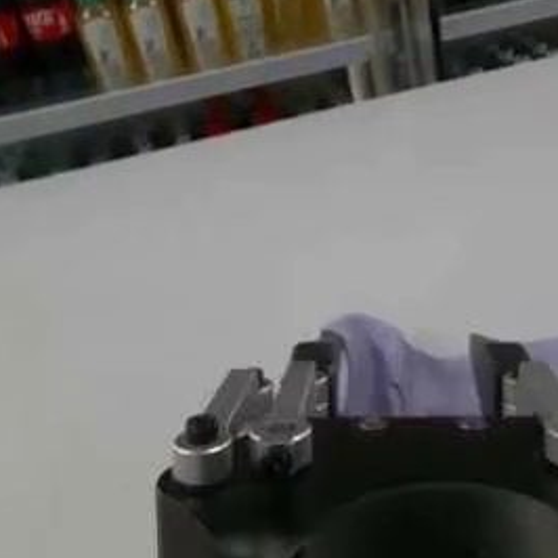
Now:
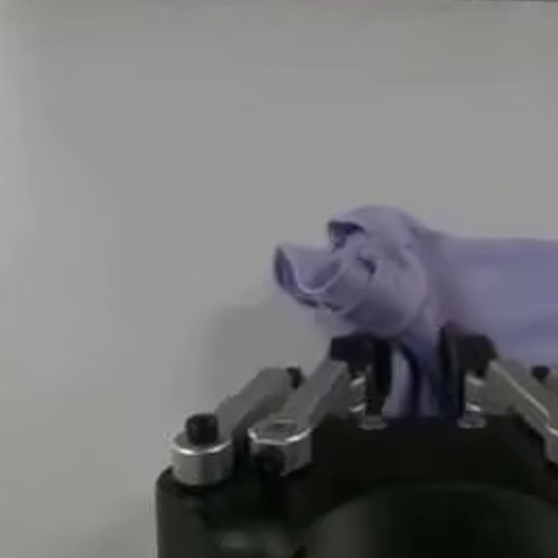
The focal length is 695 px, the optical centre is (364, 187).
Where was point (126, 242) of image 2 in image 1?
[53, 480]
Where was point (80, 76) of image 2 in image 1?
out of view
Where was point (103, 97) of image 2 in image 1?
out of view
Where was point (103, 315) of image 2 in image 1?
out of view
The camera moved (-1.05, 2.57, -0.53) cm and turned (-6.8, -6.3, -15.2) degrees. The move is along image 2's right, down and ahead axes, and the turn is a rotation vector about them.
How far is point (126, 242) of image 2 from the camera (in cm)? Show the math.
Match in image 1: (53, 480)
Lens distortion: small
Without the rotation = (53, 480) rotated by (6.8, 6.3, 15.2) degrees = (99, 304)
Parallax in y = 304 − 242 = 62 px
Pixels from centre = 304 − 187 = 117 px
Depth = (focal length × move down − pixels from centre × move ahead) / parallax = (695 × 2.57 − 117 × (-0.53)) / 62 = (1786.15 − (-62.01)) / 62 = 1848.16 / 62 = 29.8 cm
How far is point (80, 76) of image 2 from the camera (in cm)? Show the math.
Match in image 1: out of view, so can't triangulate
Depth ≈ 43.5 cm
